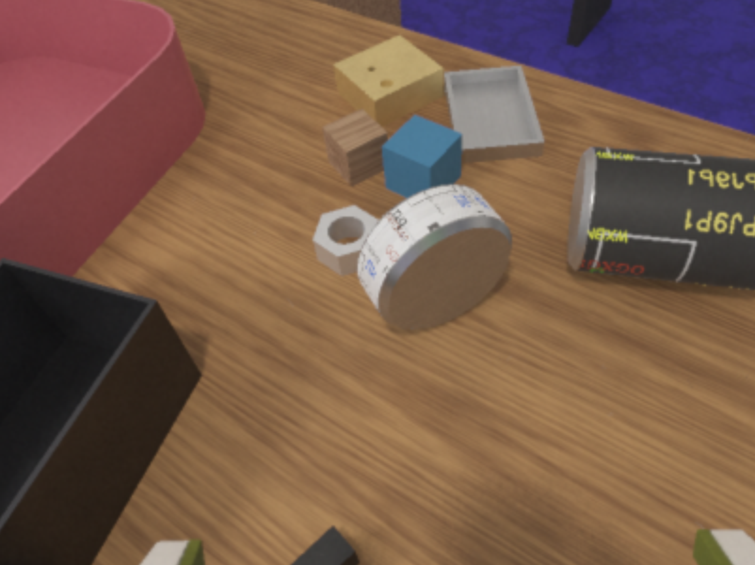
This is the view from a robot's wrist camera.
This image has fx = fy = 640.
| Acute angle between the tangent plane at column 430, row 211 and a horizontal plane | 4° |
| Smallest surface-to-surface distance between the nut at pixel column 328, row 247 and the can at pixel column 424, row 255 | 0.028 meters |
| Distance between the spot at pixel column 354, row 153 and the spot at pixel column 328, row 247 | 0.079 meters |
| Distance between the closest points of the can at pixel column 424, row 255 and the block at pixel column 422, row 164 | 0.053 meters |
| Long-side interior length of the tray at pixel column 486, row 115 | 0.086 meters |
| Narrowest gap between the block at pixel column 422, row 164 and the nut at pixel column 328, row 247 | 0.040 meters |
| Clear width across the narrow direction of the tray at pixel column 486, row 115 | 0.054 meters |
